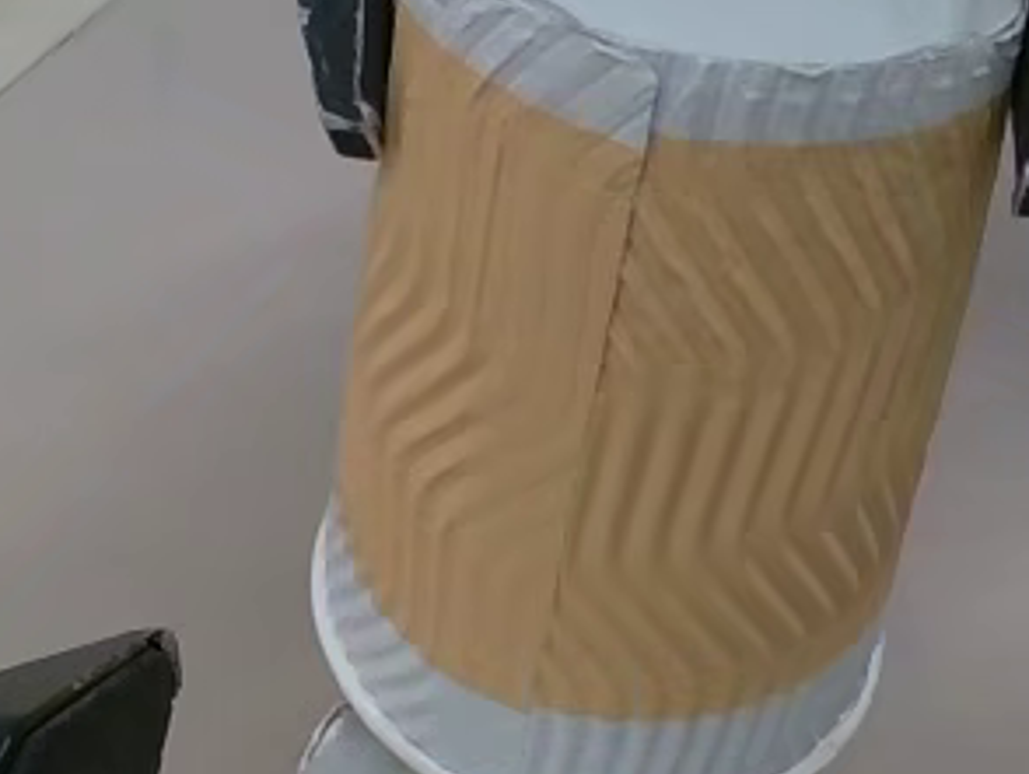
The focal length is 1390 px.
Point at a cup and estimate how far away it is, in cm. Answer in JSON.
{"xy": [712, 19], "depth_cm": 9.2}
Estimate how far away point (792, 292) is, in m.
0.097
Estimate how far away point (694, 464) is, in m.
0.106
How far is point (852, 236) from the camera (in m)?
0.095
